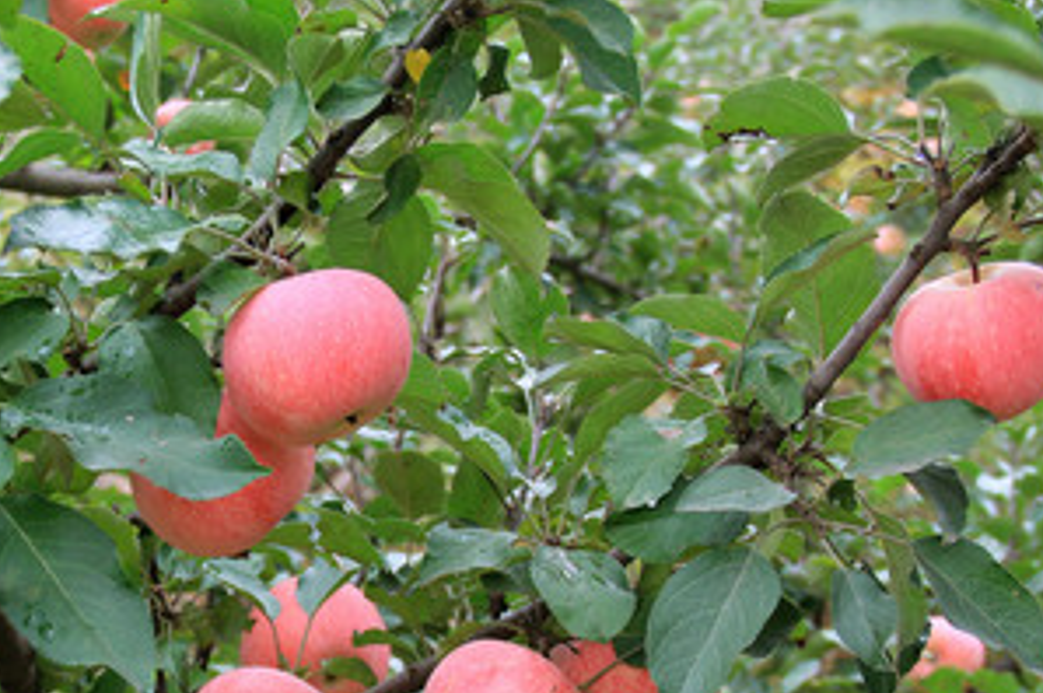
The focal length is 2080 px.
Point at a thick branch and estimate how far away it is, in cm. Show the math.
Pixel: (894, 292)
Opposite edges: (747, 463), (1027, 131)
Size in the image = sqrt((1027 - 747)**2 + (463 - 131)**2) = 434 px
Actual size ~ 17.0 cm
Distance = focal length * actual size / size in the image = 2080 * 17.0 / 434 = 81.5 cm
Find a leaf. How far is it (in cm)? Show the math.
Pixel: (134, 435)
Opposite edges: (22, 393), (257, 477)
Size in the image = sqrt((257 - 22)**2 + (477 - 393)**2) = 250 px
Actual size ~ 9.4 cm
Distance = focal length * actual size / size in the image = 2080 * 9.4 / 250 = 78.2 cm
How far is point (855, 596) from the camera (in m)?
0.851
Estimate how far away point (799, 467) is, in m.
0.863
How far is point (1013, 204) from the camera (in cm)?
84.5
